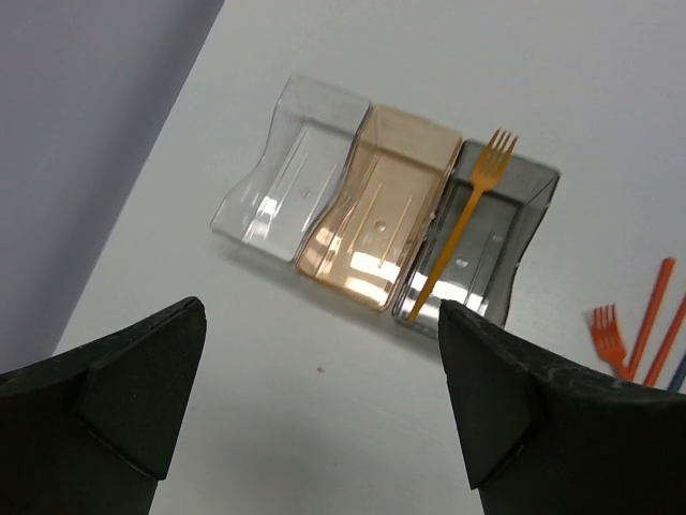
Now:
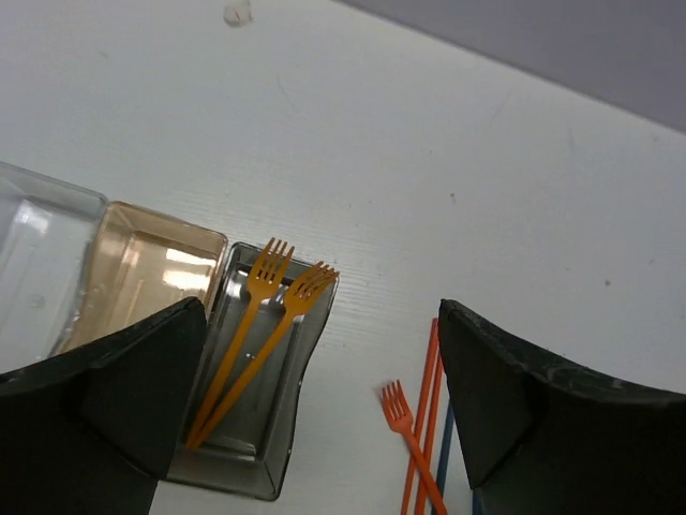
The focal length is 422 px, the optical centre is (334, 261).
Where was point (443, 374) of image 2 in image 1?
[668, 316]
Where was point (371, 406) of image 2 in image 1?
[579, 329]
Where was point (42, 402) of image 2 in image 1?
on the gripper
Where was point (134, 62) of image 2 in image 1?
[391, 25]
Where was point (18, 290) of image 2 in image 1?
[294, 183]
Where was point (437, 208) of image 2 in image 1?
[674, 148]
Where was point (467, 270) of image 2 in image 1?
out of view
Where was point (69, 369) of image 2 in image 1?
on the gripper
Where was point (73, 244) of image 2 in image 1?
[334, 154]
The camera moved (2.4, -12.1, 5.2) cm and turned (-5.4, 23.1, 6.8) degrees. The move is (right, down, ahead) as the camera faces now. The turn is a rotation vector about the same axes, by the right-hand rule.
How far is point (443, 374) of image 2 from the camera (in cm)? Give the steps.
Same point in image 1: (668, 316)
Lens distortion: small
Without the rotation = (668, 316) rotated by (5.4, -23.1, -6.8) degrees = (450, 246)
Disparity in y = 246 - 374 = -128 px
Pixels from centre = 246 - 261 = -15 px
Depth = (focal length * move down - pixels from centre * move ahead) / disparity = (422 * (-12.1) - (-15) * 5.2) / (-128) = (-5106.2 - (-78)) / (-128) = -5028.2 / (-128) = 39.3 cm
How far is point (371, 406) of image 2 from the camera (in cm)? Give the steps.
Same point in image 1: (579, 329)
Lens distortion: small
Without the rotation = (579, 329) rotated by (5.4, -23.1, -6.8) degrees = (388, 266)
Disparity in y = 266 - 406 = -140 px
Pixels from centre = 266 - 261 = 5 px
Depth = (focal length * move down - pixels from centre * move ahead) / disparity = (422 * (-12.1) - 5 * 5.2) / (-140) = (-5106.2 - 26) / (-140) = -5132.2 / (-140) = 36.7 cm
